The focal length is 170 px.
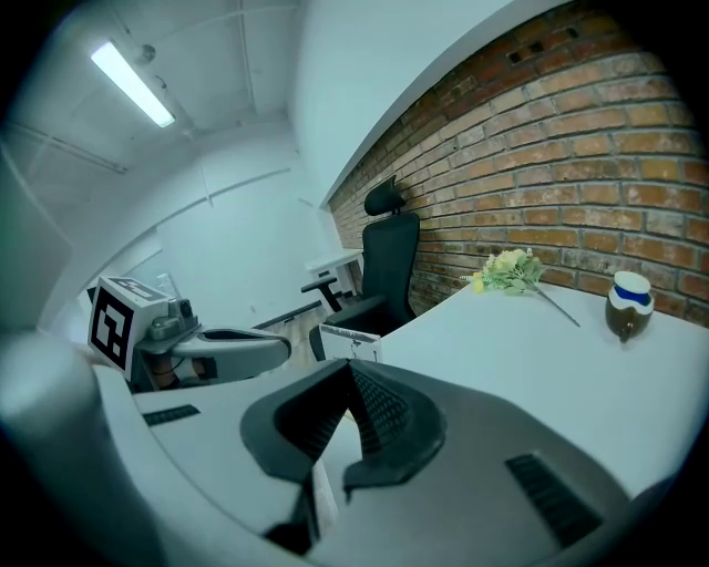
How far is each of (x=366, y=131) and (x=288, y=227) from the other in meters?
1.860

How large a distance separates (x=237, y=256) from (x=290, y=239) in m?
0.806

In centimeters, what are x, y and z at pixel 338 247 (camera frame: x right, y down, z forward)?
(-22.9, -48.7, 242.0)

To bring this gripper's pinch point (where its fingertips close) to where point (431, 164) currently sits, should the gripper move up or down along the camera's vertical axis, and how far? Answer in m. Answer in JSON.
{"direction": "up", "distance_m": 0.560}

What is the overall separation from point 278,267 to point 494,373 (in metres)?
2.504

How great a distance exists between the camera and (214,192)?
5.905 feet

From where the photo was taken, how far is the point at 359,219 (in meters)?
1.536

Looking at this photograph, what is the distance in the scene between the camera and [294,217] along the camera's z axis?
7.371ft

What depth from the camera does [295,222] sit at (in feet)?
7.422

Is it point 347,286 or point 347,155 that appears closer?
point 347,155

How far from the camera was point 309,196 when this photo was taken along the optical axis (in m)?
2.257

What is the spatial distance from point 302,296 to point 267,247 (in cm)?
88.7

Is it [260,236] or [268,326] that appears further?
[268,326]

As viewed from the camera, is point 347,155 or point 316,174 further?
point 316,174

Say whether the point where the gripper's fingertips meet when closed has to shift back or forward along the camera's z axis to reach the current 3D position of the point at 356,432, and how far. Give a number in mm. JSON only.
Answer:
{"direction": "forward", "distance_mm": 77}

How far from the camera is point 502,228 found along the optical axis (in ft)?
1.477

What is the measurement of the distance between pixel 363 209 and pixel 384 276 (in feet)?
2.406

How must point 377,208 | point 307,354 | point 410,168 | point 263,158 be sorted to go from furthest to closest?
point 263,158 → point 307,354 → point 377,208 → point 410,168

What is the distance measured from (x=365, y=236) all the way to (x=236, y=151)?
2.465 metres

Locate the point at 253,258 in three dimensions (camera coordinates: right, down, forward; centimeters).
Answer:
(-143.4, -31.5, 216.4)

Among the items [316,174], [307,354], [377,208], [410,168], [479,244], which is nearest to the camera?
[479,244]

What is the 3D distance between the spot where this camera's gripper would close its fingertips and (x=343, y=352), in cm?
9.2

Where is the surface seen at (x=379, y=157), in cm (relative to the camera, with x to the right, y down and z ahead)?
(15.6, -75.8, 89.1)

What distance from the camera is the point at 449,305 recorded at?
1.283ft

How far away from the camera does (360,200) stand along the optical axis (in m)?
1.361

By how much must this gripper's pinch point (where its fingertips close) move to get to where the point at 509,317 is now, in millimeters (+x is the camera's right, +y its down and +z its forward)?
(325, 22, 161)

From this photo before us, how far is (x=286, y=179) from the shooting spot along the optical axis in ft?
6.915
